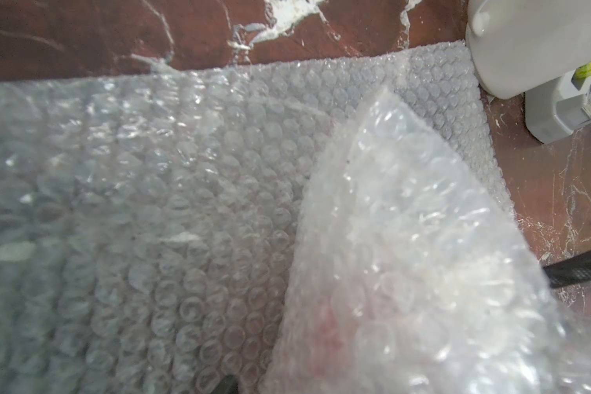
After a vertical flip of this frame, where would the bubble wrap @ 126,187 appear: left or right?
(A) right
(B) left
B
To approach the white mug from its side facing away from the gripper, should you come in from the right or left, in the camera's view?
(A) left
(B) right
B
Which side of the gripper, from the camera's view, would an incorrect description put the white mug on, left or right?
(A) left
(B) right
A
